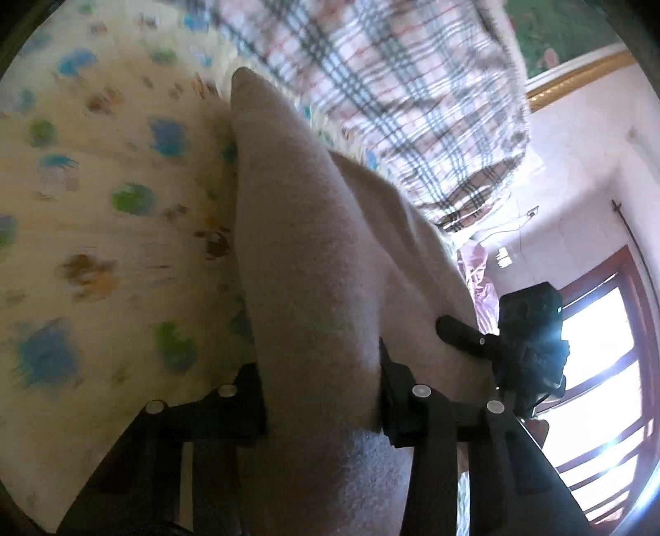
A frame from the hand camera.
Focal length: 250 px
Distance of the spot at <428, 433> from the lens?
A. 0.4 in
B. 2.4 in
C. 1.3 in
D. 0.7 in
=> B. 2.4 in
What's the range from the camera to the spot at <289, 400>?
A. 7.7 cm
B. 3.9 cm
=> A. 7.7 cm
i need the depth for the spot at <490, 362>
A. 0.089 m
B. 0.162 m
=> B. 0.162 m
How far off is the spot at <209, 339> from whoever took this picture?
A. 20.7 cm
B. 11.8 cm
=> B. 11.8 cm
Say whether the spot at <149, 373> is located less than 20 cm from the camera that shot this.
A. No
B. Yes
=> B. Yes
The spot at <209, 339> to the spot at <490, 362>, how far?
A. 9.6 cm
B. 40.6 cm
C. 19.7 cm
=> C. 19.7 cm
